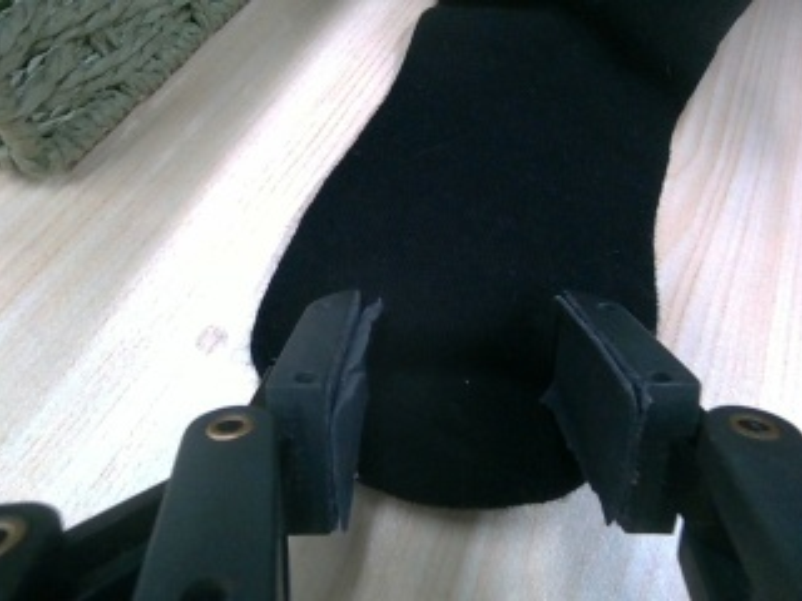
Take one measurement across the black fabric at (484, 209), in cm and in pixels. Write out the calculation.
Real span ≈ 7.9 cm
Opposite edges: (353, 148), (653, 288)
Span in pixels = sqrt((653 - 353)^2 + (288 - 148)^2) = 331 px
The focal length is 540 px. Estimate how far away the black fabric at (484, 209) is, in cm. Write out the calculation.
Depth = focal length * real span / span in pixels = 540 * 7.9 / 331 = 12.9 cm
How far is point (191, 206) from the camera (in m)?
0.123
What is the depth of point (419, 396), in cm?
9.1
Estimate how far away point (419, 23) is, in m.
0.162
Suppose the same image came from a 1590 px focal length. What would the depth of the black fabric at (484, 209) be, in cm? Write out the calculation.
Depth = focal length * real span / span in pixels = 1590 * 7.9 / 331 = 37.9 cm
